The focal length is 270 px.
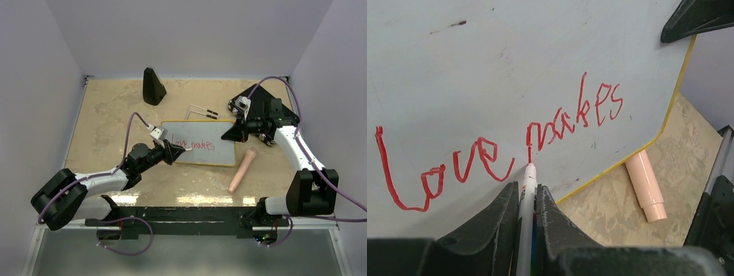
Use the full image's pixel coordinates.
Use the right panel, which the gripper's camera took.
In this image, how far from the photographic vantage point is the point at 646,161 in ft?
1.209

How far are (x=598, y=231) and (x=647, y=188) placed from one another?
0.094 meters

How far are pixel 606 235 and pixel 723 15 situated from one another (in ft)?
0.804

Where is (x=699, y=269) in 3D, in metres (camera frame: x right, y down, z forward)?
(0.019, 0.017, 0.033)

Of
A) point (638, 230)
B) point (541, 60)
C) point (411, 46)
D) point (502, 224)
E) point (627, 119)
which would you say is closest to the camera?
point (502, 224)

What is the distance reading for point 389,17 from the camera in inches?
4.10

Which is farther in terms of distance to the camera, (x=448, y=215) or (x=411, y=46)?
(x=448, y=215)

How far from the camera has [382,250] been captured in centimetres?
3.1

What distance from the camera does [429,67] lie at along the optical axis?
0.401 feet

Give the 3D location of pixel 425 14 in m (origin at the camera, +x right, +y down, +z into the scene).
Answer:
(-0.053, -0.052, 0.111)

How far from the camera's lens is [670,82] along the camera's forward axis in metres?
0.264

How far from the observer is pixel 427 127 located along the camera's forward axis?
13.6 cm

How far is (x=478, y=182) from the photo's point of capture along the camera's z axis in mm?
171

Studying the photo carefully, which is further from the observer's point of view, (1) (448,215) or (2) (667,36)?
(2) (667,36)

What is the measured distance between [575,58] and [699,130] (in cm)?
50.0

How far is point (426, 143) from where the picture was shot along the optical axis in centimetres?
13.9

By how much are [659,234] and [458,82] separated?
0.333 metres
